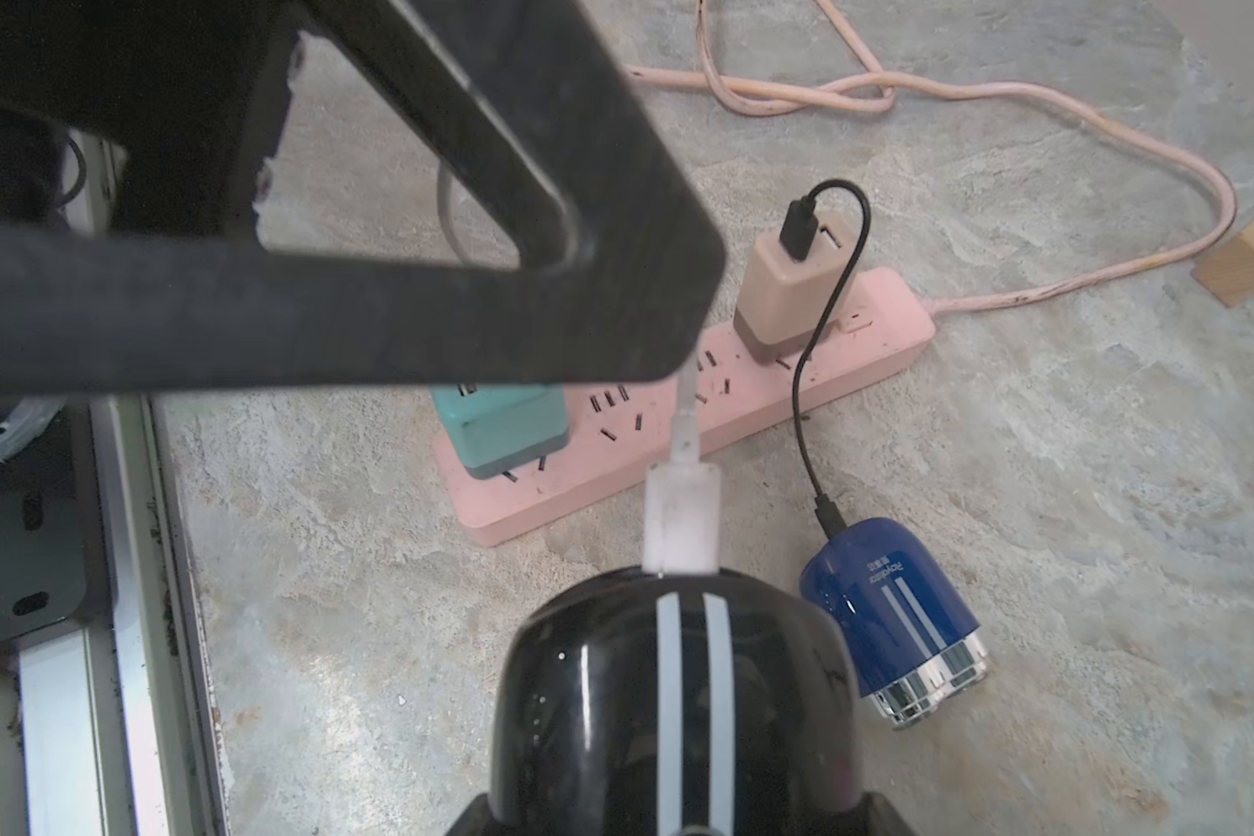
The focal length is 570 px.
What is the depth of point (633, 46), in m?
0.369
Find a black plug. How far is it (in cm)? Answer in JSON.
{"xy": [801, 224], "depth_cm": 20.3}
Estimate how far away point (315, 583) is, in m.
0.227
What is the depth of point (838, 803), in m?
0.076
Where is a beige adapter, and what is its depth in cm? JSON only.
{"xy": [784, 290], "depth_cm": 21.6}
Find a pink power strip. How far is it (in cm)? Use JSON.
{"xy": [879, 336], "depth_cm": 26.5}
